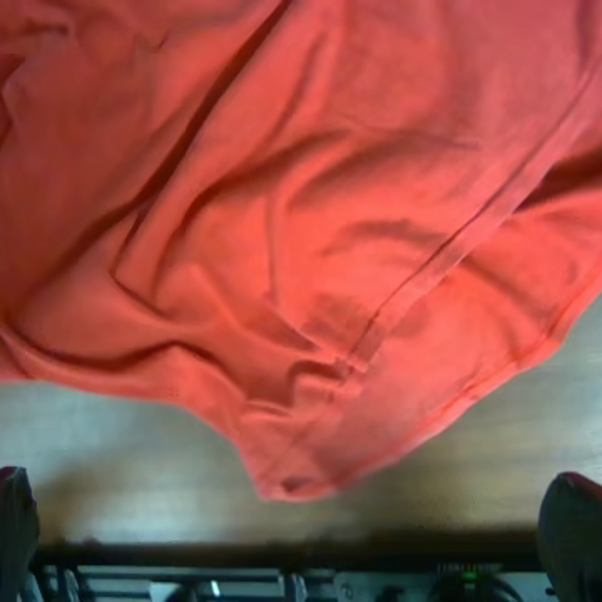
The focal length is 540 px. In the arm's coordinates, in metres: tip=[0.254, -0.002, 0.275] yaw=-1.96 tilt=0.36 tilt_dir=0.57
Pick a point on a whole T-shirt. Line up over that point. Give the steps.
Whole T-shirt: pixel (268, 214)
Where the gripper would land: (413, 264)
Error right in the picture ~ -0.096 m
Error up in the picture ~ 0.029 m
Picture right, in the arm's axes = (cos(yaw), sin(yaw)) = (cos(-1.96), sin(-1.96)) = (-0.379, -0.925)
Picture up, in the arm's axes = (-sin(yaw), cos(yaw)) = (0.925, -0.379)
Move = error right * picture right + error up * picture up = -0.096 * (-0.379, -0.925) + 0.029 * (0.925, -0.379) = (0.063, 0.078) m
New position = tip + move = (0.254, -0.002) + (0.063, 0.078) = (0.317, 0.076) m
Length of the move = sqrt(0.063**2 + 0.078**2) = 0.100 m
Already lined up (within 0.02 m)? 0.100 >= 0.02, so no
